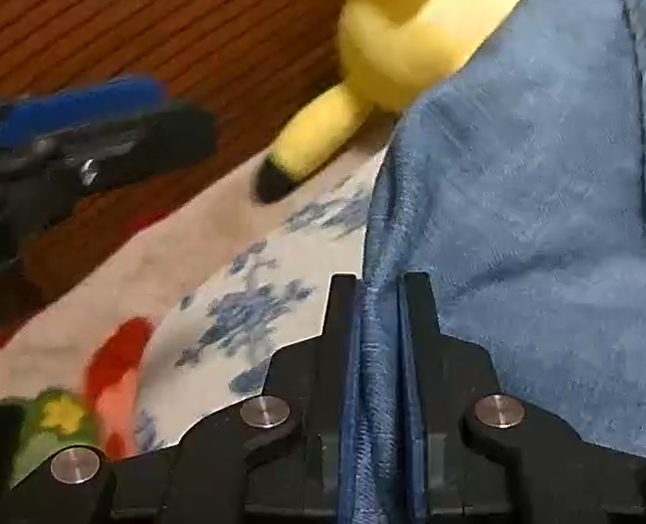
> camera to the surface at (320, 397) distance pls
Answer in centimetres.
I'd estimate 8.7 centimetres.
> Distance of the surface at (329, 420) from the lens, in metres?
The surface at (329, 420) sits about 0.082 metres away.
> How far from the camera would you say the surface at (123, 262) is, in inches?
It's about 25.9 inches away.
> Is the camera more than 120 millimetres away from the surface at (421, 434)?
No
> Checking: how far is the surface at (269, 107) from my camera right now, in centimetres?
81.8 centimetres.
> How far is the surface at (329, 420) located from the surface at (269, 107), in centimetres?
Just about 77.5 centimetres.
